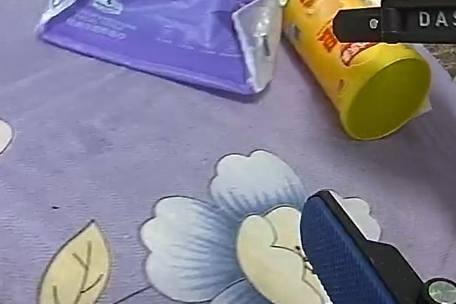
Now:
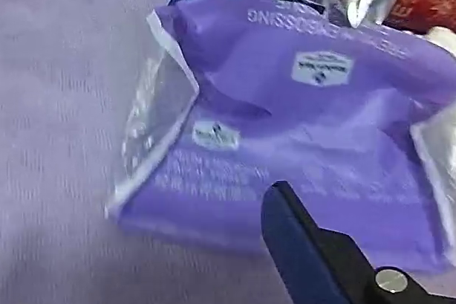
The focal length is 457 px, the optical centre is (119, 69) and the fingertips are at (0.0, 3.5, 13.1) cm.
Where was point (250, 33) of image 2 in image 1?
out of view
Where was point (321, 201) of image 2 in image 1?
[167, 47]
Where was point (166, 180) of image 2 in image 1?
[73, 22]
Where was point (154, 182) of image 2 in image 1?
[66, 21]
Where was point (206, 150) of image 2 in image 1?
[101, 11]
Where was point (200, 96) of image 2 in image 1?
out of view
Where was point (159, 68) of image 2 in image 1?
out of view
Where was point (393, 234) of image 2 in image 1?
[216, 71]
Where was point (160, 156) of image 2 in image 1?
[70, 3]
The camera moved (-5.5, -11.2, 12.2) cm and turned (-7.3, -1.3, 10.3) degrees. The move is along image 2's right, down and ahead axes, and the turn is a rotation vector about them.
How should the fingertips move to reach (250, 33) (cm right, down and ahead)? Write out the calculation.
Same point in image 1: out of view, so can't triangulate
Depth by eye ≈ 17.7 cm
Right of the camera = (x − centre x) × depth ÷ focal length = (250 − 119) × 17.7 ÷ 457 = 5.1 cm
Down from the camera = (y − centre y) × depth ÷ focal length = (33 − 69) × 17.7 ÷ 457 = -1.4 cm
Offset = (right, down, depth) − fingertips = (5.1, -1.4, 17.7) − (0.0, 3.5, 13.1) = (5.1, -4.9, 4.6) cm
Between the fingers? no
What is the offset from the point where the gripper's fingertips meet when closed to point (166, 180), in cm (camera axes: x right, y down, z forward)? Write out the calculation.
Same point in image 1: (73, 22)
Lens distortion: small
Corrected for the turn = (73, 22) rotated by (7.3, 1.3, -10.3) degrees = (69, -29)
Shift in y = -29 − 180 = -209 px
Pixels from centre = -29 − 69 = -98 px
Depth = (focal length × move down − pixels from centre × move ahead) ÷ shift = (457 × (-11.2) − (-98) × 12.2) ÷ (-209) = (-5118.4 − (-1195.6)) ÷ (-209) = -3922.8 ÷ (-209) = 18.8 cm
Right of the camera = (x − centre x) × depth ÷ focal length = (166 − 119) × 18.8 ÷ 457 = 1.9 cm
Down from the camera = (y − centre y) × depth ÷ focal length = (180 − 69) × 18.8 ÷ 457 = 4.6 cm
Offset = (right, down, depth) − fingertips = (1.9, 4.6, 18.8) − (0.0, 3.5, 13.1) = (1.9, 1.1, 5.7) cm
Between the fingers? no
